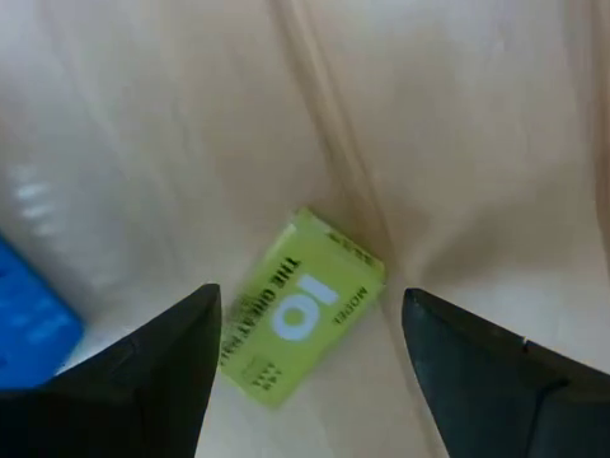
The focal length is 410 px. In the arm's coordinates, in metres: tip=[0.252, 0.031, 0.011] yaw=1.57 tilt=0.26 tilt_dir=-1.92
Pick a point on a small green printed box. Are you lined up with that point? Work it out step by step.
Small green printed box: pixel (313, 286)
Spot straight below the gripper: (316, 297)
Error right in the image ≈ -0.002 m
Error up in the image ≈ 0.003 m
Image right, in the arm's axes = (cos(yaw), sin(yaw)) = (cos(1.57), sin(1.57)) = (0.001, 1.000)
Image up, in the arm's axes = (-sin(yaw), cos(yaw)) = (-1.000, 0.001)
Move = error right × image right + error up × image up = -0.002 × (0.001, 1.000) + 0.003 × (-1.000, 0.001) = (-0.003, -0.002) m
New position = tip + move = (0.252, 0.031) + (-0.003, -0.002) = (0.249, 0.029) m
Length of the move = √((-0.003)² + (-0.002)²) = 0.004 m
Lined up (within 0.02 m)? 0.004 < 0.02, so yes
